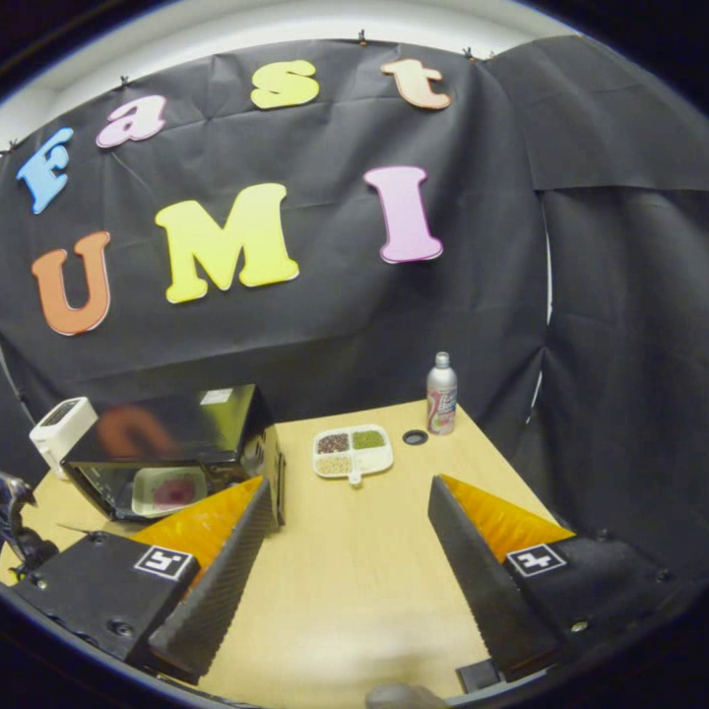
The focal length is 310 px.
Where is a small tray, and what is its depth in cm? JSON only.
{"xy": [339, 461], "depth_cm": 57.1}
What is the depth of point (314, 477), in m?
0.556
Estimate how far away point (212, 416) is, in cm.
45.1
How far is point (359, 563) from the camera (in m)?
0.355
